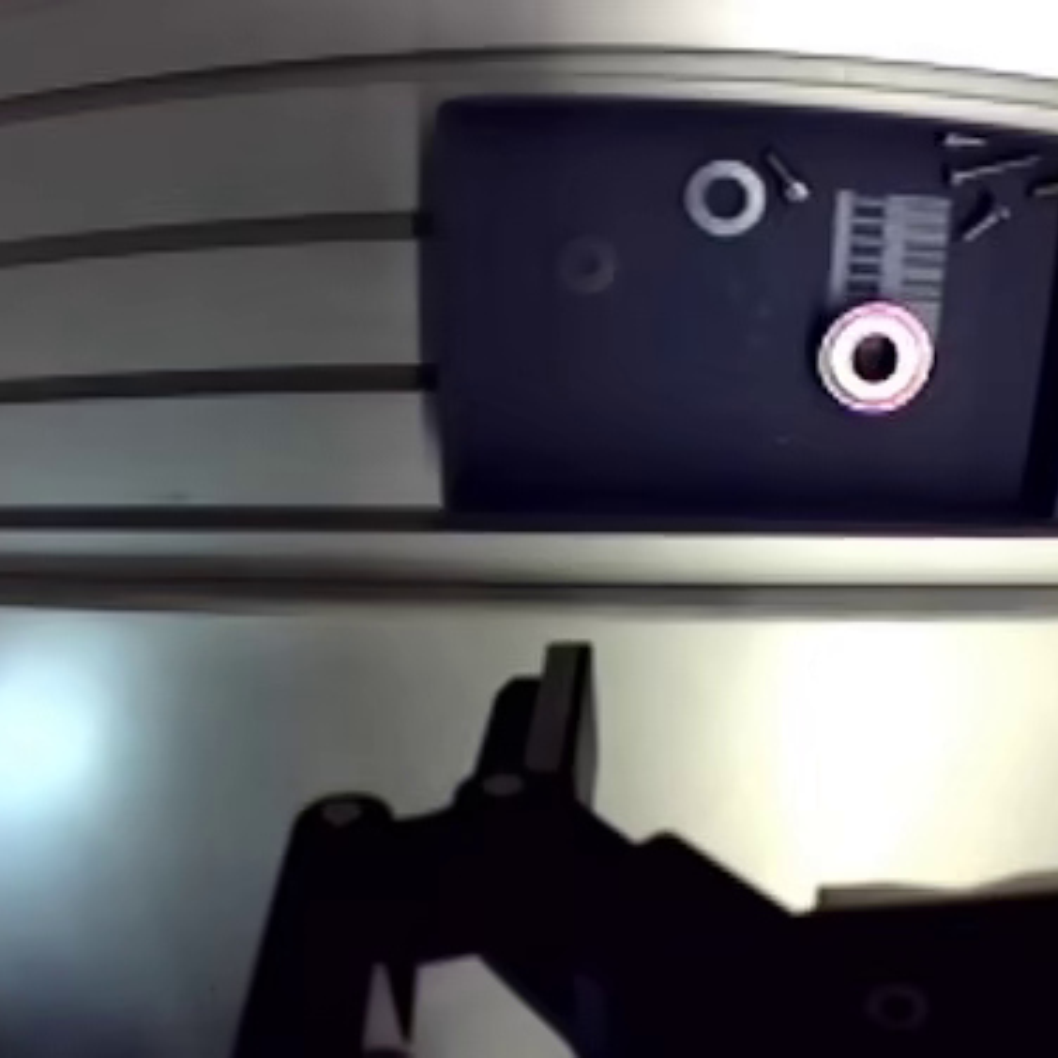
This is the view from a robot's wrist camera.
<question>Would the washer at pixel (718, 170) get closer to the centre if the camera's view shifted left?</question>
<answer>no</answer>
<question>If a gripper can open just wide enough to grasp the washer at pixel (718, 170), can it open wide enough to grasp the dark tray at pixel (634, 406)?</question>
<answer>no</answer>
<question>When sorting by increasing size, is it an error if the washer at pixel (718, 170) comes later than the dark tray at pixel (634, 406)?</question>
<answer>yes</answer>
<question>Would shoving the washer at pixel (718, 170) rightward bring it closer to the middle of the picture?</question>
<answer>no</answer>
